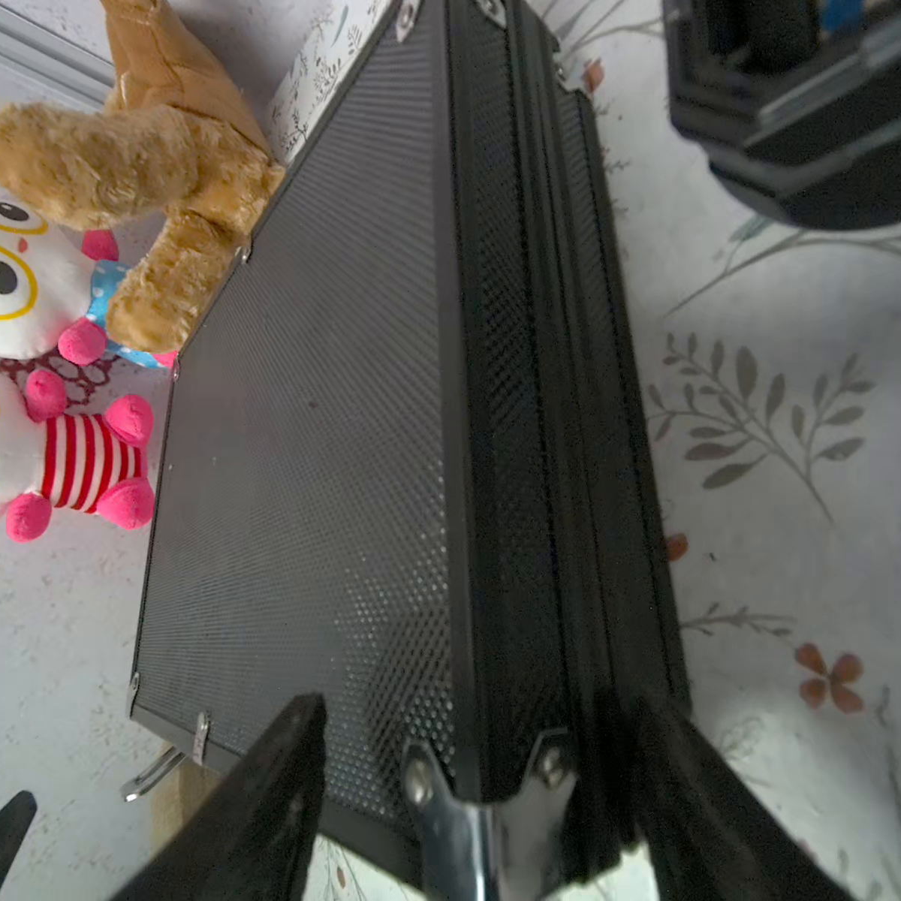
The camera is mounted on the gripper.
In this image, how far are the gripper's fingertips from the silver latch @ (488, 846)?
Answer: 2.0 centimetres
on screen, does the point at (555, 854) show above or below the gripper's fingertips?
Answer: below
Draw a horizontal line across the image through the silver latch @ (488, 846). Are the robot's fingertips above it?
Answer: yes
